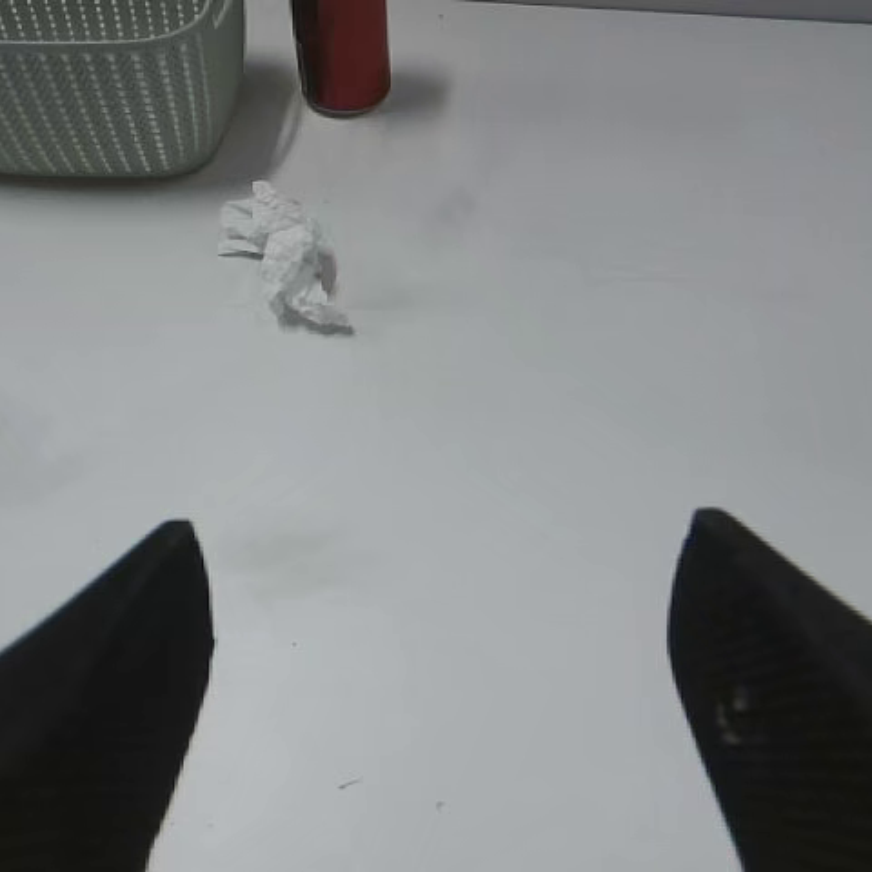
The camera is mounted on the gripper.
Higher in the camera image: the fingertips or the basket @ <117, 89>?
The basket @ <117, 89>
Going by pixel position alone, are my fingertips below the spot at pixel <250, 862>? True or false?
False
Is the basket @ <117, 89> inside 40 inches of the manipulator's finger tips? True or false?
True
